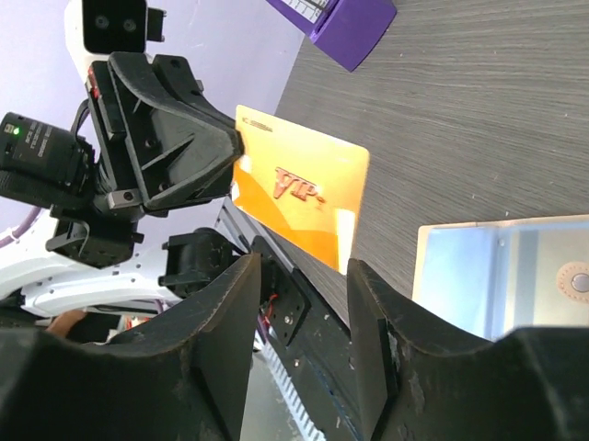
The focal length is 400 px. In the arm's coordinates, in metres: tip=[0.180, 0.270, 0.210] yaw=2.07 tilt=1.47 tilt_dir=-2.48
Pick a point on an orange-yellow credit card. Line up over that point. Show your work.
Orange-yellow credit card: at (301, 169)
Spot straight below the gripper: (565, 333)
Error right in the image: about 0.001 m
Error up in the image: about 0.045 m
Image right, in the arm's axes = (cos(yaw), sin(yaw)) = (cos(2.07), sin(2.07)) = (-0.479, 0.878)
Image up, in the arm's axes = (-sin(yaw), cos(yaw)) = (-0.878, -0.479)
Move = error right * image right + error up * image up = 0.001 * (-0.479, 0.878) + 0.045 * (-0.878, -0.479) = (-0.040, -0.021) m
Target = tip + move = (0.180, 0.270) + (-0.040, -0.021) = (0.140, 0.249) m
Length of the move = sqrt((-0.040)^2 + (-0.021)^2) = 0.045 m
Lined up before moving (within 0.02 m)? 0.045 >= 0.02, so no
